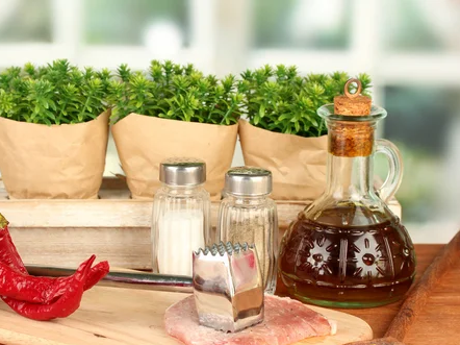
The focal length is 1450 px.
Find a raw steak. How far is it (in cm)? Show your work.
Pixel: (249, 339)
Edges: (168, 333), (336, 326)
Size in pixels = sqrt((336 - 168)^2 + (333 - 326)^2) = 168 px
Physical size: about 12.0 cm
Depth = focal length * physical size / size in pixels = 1450 * 12.0 / 168 = 103.6 cm
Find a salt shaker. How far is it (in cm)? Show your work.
Pixel: (251, 217)
Edges: (238, 167), (270, 293)
Size in pixels = sqrt((270 - 238)^2 + (293 - 167)^2) = 130 px
Physical size: about 10.4 cm
Depth = focal length * physical size / size in pixels = 1450 * 10.4 / 130 = 116.0 cm
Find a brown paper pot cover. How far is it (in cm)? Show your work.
Pixel: (171, 144)
Edges: (117, 149), (234, 150)
Size in pixels = sqrt((234 - 117)^2 + (150 - 149)^2) = 117 px
Physical size: about 9.9 cm
Depth = focal length * physical size / size in pixels = 1450 * 9.9 / 117 = 122.7 cm
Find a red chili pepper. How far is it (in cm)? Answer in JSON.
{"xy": [13, 259], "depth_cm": 111.5}
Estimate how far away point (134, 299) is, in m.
1.136
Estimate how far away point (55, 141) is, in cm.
120.9
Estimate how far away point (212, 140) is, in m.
1.217
